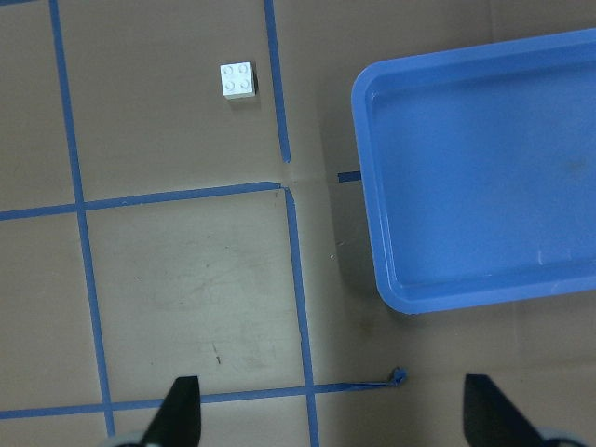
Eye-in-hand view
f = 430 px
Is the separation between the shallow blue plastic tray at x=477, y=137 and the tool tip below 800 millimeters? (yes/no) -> yes
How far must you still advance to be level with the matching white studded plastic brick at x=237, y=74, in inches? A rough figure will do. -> approximately 13 inches
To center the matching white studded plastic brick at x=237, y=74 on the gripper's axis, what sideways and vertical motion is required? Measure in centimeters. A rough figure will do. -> left: 8 centimeters, then up: 18 centimeters
